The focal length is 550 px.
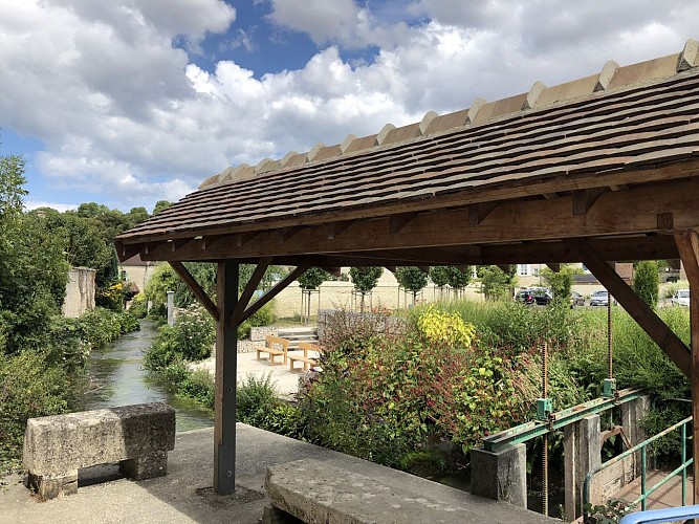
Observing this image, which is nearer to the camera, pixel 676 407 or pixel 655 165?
pixel 655 165

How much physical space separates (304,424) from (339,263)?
349 cm

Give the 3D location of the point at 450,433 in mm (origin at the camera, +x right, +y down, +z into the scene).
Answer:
(1347, 2294, 7426)

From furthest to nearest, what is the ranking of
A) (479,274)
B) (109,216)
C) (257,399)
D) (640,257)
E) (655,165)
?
(109,216), (479,274), (257,399), (640,257), (655,165)

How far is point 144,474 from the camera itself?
6.41 m

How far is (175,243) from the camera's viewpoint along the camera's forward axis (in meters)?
6.01

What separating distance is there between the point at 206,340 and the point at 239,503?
39.5 feet

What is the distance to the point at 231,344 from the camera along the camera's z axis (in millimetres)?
6188

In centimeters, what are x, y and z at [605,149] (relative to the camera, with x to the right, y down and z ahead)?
(124, -55, 270)

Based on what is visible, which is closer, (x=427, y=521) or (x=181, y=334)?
(x=427, y=521)

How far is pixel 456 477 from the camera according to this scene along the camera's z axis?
759 cm

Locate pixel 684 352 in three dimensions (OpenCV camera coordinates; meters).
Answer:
(1.57, 0.43, 2.60)

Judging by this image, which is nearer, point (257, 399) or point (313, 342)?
point (257, 399)

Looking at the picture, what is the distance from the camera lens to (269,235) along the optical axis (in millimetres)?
4871

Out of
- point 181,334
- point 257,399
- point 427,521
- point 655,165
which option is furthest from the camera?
point 181,334

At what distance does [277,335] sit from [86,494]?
557 inches

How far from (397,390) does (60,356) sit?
6.86m

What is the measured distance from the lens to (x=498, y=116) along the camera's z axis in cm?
427

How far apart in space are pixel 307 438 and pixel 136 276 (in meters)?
45.4

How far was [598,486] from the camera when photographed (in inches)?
236

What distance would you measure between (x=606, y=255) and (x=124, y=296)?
33.1 meters

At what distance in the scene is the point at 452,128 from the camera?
4.59 metres

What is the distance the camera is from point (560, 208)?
2.77 meters
